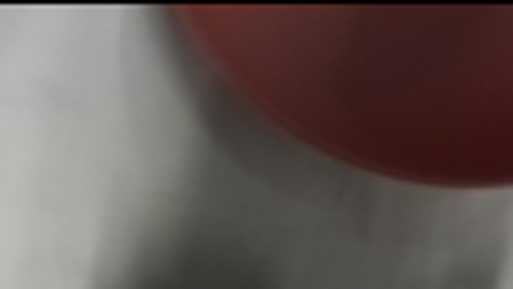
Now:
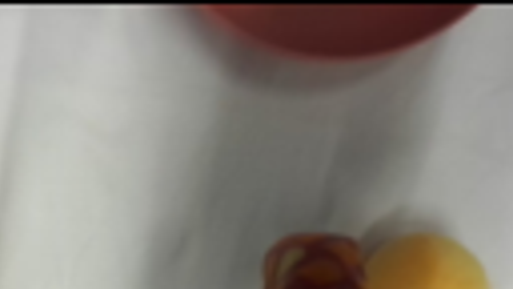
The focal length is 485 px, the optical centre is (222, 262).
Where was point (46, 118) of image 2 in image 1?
[23, 262]
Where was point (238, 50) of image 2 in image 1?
[297, 150]
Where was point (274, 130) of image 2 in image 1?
[354, 258]
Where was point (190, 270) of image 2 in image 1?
out of view
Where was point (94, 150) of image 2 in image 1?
out of view
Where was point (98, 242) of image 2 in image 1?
out of view
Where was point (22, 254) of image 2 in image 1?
out of view
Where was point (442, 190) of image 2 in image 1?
out of view
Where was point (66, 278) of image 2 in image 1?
out of view
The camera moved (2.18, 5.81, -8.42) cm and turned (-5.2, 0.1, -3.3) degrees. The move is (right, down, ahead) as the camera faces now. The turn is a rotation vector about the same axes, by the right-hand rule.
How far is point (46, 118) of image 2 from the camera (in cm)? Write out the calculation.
Match in image 1: (23, 262)
Lens distortion: small
With the camera's turn undone = (23, 262) rotated by (5.2, -0.1, 3.3) degrees = (23, 206)
Disparity in y = 206 - 118 = 88 px
Pixels from centre = 206 - 262 = -56 px
Depth = (focal length * move down - pixels from centre * move ahead) / disparity = (485 * 5.81 - (-56) * (-8.42)) / 88 = (2817.85 - 471.52) / 88 = 2346.33 / 88 = 26.7 cm
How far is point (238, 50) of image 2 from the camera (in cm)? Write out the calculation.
Match in image 1: (297, 150)
Lens distortion: small
With the camera's turn undone = (297, 150) rotated by (5.2, -0.1, 3.3) degrees = (306, 107)
Disparity in x = 306 - 238 = 68 px
Pixels from centre = 306 - 222 = 84 px
Depth = (focal length * move right - pixels from centre * move ahead) / disparity = (485 * 2.18 - 84 * (-8.42)) / 68 = (1057.3 - (-707.28)) / 68 = 1764.58 / 68 = 25.9 cm
